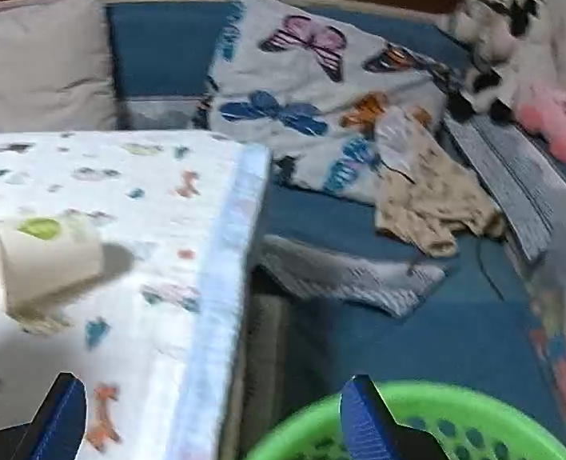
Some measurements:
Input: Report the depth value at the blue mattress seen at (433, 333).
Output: 77.8 cm
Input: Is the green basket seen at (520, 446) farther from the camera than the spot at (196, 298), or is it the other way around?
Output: the spot at (196, 298)
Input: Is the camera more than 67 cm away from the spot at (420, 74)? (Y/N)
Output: Y
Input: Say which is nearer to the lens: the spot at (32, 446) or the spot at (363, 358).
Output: the spot at (32, 446)
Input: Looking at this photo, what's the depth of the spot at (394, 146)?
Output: 108.6 cm
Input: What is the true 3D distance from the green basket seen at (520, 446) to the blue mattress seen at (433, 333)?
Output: 49.6 cm
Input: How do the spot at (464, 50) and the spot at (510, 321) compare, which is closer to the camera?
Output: the spot at (510, 321)
